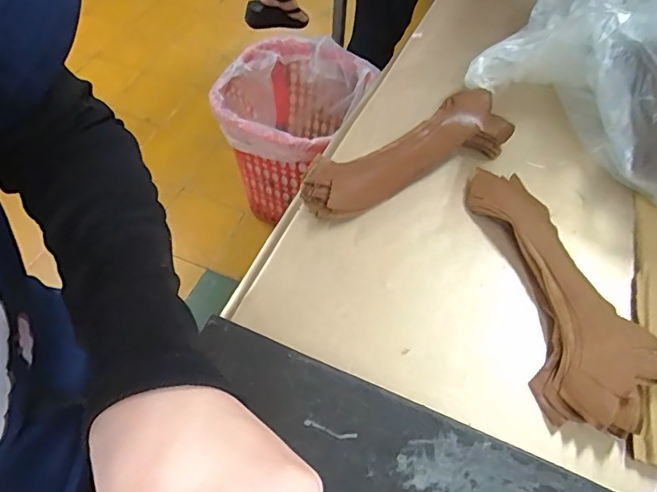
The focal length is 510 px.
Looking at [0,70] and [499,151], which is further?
[499,151]

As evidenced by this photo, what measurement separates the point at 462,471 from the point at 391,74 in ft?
1.38

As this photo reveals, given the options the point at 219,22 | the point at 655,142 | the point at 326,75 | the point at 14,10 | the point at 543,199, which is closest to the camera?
the point at 14,10

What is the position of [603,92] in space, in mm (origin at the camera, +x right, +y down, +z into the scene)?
(221, -123, 413)

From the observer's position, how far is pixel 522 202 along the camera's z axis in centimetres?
44.1

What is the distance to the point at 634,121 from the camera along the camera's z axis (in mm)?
407

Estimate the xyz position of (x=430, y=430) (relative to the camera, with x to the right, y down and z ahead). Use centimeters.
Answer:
(6.3, 11.4, 31.8)

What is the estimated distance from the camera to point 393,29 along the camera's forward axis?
1143 mm

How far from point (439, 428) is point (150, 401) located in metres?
0.21

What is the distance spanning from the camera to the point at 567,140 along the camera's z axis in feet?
1.59

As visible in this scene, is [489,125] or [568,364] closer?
[568,364]

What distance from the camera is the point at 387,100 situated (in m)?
0.58

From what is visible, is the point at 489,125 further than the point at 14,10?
Yes

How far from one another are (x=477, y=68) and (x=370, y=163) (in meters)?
0.17

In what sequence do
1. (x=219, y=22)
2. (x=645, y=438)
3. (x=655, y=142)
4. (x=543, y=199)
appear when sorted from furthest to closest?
1. (x=219, y=22)
2. (x=543, y=199)
3. (x=655, y=142)
4. (x=645, y=438)

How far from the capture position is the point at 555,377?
0.36 m

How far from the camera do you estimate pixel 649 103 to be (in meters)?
0.39

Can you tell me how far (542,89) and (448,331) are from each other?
269 millimetres

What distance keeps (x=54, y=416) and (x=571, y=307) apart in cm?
35.8

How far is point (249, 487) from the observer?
15.6 cm

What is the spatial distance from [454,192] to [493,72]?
5.69 inches

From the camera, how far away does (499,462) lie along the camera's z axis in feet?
1.01

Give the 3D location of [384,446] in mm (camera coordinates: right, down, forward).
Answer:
(34, 121, 310)
